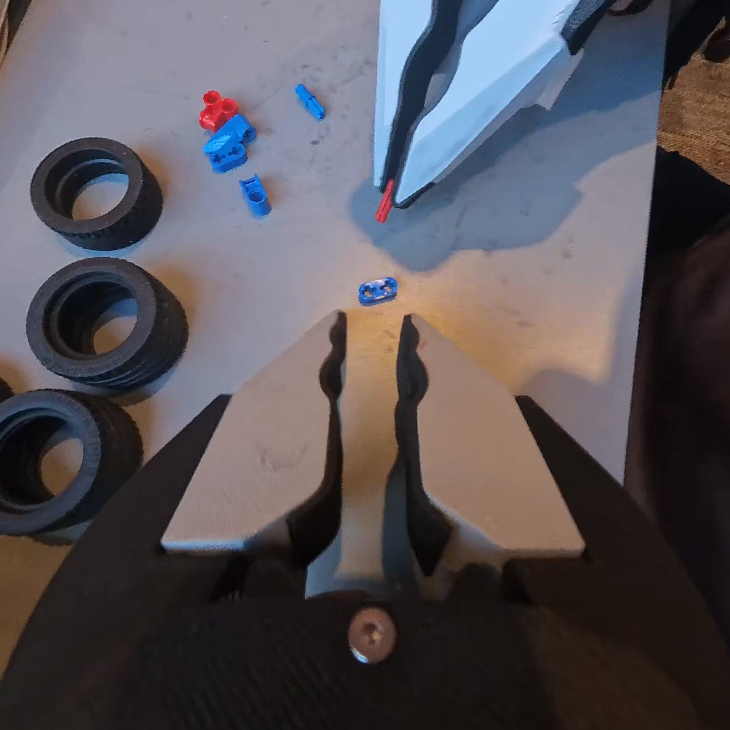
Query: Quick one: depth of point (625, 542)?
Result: 2.5 inches
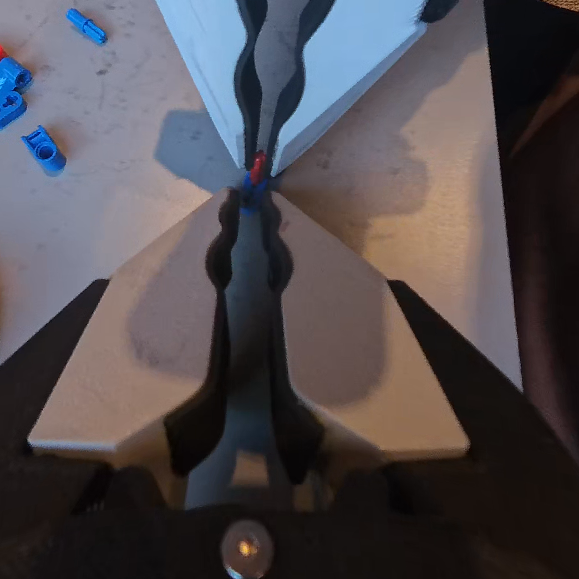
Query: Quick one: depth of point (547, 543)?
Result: 2.4 inches
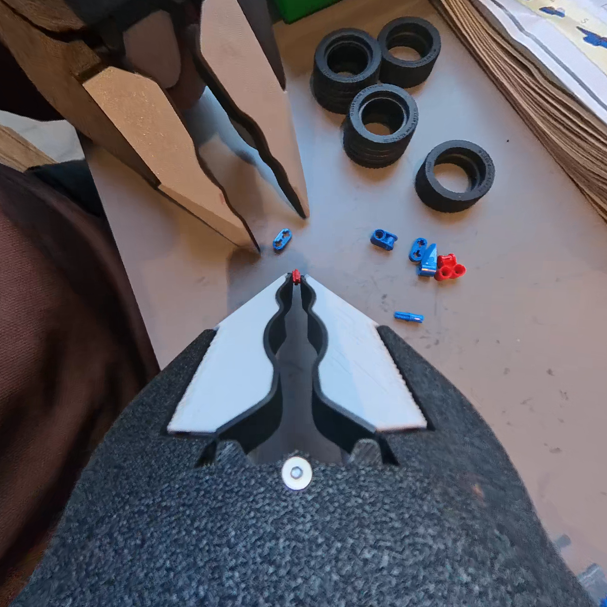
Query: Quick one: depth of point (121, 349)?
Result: 7.1 inches
